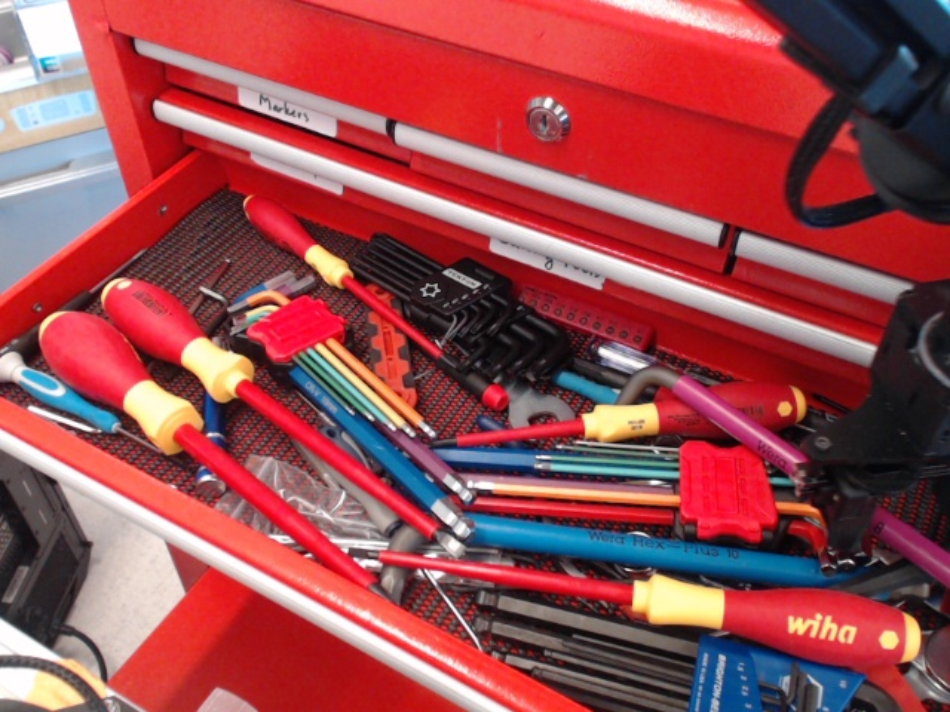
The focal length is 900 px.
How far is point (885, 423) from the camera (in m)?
0.33
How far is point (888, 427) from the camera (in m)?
0.33
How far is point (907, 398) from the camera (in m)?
0.33
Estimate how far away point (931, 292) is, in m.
0.32
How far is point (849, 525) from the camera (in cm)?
34.6
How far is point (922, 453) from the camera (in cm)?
32.2
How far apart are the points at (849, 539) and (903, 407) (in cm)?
6.1
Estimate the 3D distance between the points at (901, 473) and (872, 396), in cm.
3.1
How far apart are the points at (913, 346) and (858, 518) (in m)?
0.07
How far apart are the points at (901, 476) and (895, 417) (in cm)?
2.5
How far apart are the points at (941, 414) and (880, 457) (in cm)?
2.8
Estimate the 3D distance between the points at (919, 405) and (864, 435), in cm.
2.2
